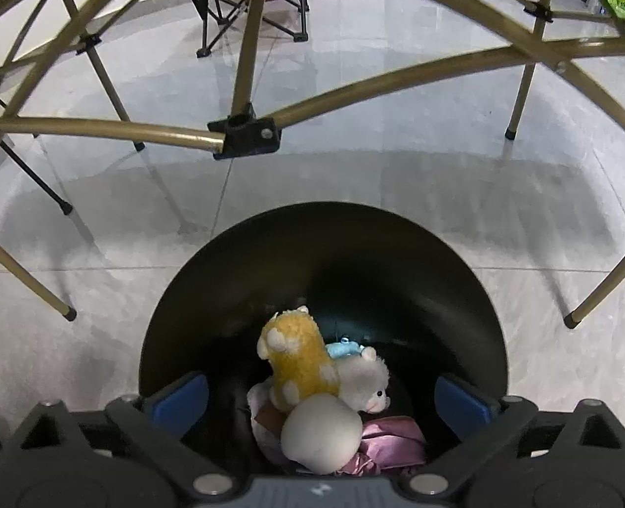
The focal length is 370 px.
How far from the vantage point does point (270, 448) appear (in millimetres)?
354

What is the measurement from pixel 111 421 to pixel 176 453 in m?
0.024

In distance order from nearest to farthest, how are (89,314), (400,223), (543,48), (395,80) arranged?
(543,48), (395,80), (400,223), (89,314)

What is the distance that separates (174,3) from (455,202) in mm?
1799

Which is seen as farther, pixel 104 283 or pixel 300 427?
pixel 104 283

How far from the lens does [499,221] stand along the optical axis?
21.83 inches

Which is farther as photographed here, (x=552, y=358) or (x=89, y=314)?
(x=89, y=314)

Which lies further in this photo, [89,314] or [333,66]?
[333,66]

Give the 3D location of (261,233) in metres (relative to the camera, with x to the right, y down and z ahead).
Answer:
(-0.036, -0.015, 0.257)

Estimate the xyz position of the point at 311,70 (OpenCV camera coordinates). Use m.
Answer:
(-0.005, -0.473, 0.863)

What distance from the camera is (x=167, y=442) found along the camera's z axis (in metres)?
0.064

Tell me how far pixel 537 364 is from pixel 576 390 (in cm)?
7.5

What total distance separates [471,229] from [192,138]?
46.3cm

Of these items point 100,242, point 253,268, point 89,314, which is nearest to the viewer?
point 253,268

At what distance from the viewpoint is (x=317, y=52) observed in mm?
925

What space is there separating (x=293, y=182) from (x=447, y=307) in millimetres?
445

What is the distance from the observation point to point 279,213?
0.247m

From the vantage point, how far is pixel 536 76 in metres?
0.825

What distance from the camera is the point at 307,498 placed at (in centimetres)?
4.9

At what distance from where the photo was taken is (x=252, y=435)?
35.9 cm

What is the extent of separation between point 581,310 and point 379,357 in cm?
31.4

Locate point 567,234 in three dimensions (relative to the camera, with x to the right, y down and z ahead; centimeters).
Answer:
(44.2, -4.4, 52.8)

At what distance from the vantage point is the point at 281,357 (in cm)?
30.8
